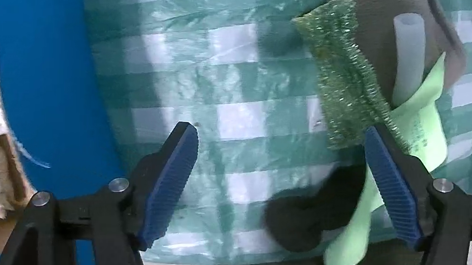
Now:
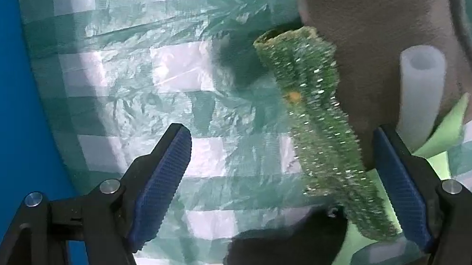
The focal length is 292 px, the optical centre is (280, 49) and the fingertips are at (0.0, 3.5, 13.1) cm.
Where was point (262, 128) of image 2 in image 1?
[294, 92]
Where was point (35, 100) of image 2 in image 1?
[93, 78]
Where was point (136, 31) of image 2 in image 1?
[196, 16]
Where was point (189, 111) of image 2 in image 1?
[237, 79]
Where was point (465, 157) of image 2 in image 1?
[455, 121]
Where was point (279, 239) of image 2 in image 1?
[307, 196]
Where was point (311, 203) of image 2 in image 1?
[333, 160]
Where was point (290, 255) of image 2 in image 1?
[318, 210]
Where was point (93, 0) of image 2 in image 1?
out of view
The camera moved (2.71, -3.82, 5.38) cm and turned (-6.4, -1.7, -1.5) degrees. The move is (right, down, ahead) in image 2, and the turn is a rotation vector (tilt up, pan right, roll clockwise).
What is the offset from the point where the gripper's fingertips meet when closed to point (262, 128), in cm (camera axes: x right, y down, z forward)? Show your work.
Same point in image 1: (294, 92)
Lens distortion: small
With the camera's turn undone = (294, 92) rotated by (6.4, 1.7, 1.5) degrees = (302, 60)
Disparity in y = 60 - 128 = -68 px
Pixels from centre = 60 - 49 = 11 px
Depth = (focal length * move down - pixels from centre * move ahead) / disparity = (292 * (-3.82) - 11 * 5.38) / (-68) = (-1115.44 - 59.18) / (-68) = -1174.62 / (-68) = 17.3 cm
Right of the camera = (x - centre x) * depth / focal length = (262 - 280) * 17.3 / 292 = -1.1 cm
Down from the camera = (y - centre y) * depth / focal length = (128 - 49) * 17.3 / 292 = 4.7 cm
From the fingertips = (right, down, depth) - fingertips = (-1.1, 4.7, 17.3) - (0.0, 3.5, 13.1) = (-1.1, 1.2, 4.2) cm
Between the fingers? no
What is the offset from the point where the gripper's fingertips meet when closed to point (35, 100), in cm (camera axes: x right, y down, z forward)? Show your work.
Same point in image 1: (93, 78)
Lens distortion: too large to triangulate
Estimated depth ≈ 14.5 cm
Right of the camera ≈ -16.8 cm
Down from the camera ≈ 3.5 cm
From the fingertips = (right, down, depth) - fingertips = (-16.8, 3.5, 14.5) - (0.0, 3.5, 13.1) = (-16.8, 0.0, 1.4) cm
Between the fingers? no
